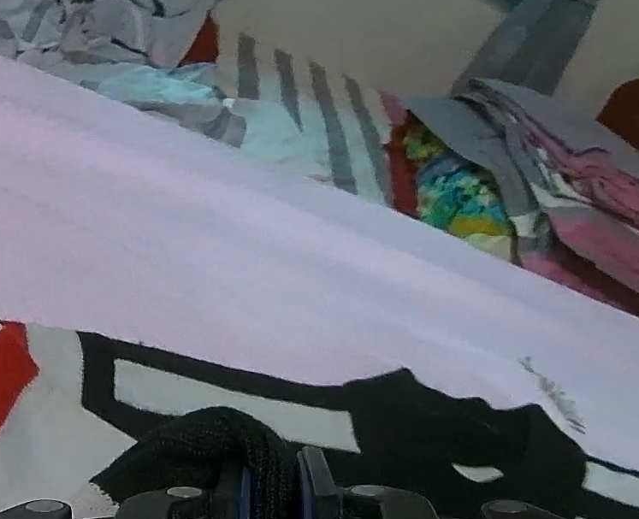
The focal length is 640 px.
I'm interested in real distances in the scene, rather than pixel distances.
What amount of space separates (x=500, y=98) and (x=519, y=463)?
107.9cm

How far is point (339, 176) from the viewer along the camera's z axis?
1.19m

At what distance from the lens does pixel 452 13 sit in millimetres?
1697

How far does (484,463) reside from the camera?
11.63 inches

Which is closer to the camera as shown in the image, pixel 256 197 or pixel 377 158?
pixel 256 197

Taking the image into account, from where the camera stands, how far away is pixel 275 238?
0.37 metres

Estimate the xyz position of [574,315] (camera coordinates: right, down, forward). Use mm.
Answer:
(206, 42, 484)

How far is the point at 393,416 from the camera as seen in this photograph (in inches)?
11.43

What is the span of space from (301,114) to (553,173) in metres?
0.58

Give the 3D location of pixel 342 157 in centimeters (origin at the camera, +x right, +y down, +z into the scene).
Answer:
(4.8, -20.6, 128.3)

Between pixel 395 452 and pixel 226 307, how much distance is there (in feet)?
0.34

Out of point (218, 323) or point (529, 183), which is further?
point (529, 183)

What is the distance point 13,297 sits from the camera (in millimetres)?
242

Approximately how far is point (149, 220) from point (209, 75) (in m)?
0.89

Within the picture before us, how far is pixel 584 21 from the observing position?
5.500 feet

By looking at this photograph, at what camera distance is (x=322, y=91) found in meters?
1.53

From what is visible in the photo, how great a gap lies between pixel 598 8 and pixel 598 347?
62.69 inches

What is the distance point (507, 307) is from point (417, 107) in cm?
101.9

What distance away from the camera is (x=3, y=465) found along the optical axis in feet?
0.56

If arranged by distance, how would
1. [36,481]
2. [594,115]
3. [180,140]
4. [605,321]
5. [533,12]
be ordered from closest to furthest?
[36,481] < [180,140] < [605,321] < [533,12] < [594,115]

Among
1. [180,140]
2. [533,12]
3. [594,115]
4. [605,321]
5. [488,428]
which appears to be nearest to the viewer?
[488,428]

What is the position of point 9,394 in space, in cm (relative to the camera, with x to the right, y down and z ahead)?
(-9.9, 4.2, 18.5)
